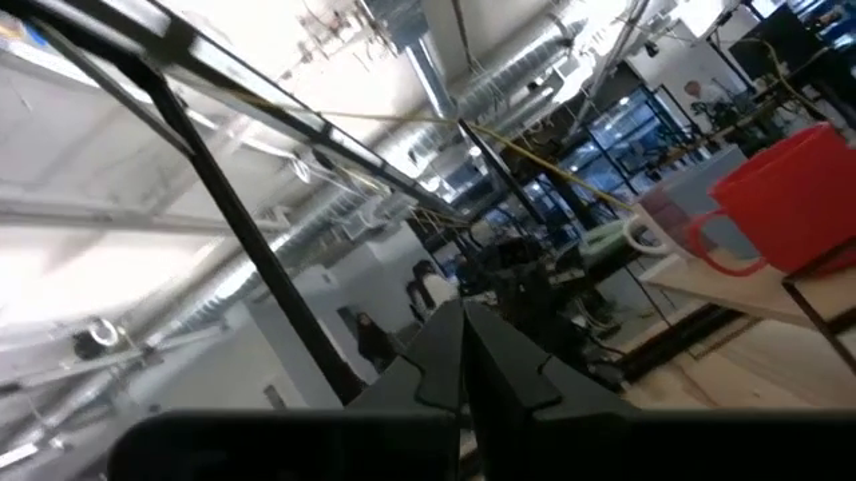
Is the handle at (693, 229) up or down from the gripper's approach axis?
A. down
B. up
A.
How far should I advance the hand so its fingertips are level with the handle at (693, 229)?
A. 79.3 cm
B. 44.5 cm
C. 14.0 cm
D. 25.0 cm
D.
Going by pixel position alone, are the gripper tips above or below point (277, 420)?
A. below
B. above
B.
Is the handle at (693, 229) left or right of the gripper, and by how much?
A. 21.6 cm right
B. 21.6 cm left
A.
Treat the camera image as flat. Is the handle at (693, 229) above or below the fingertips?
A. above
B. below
A.
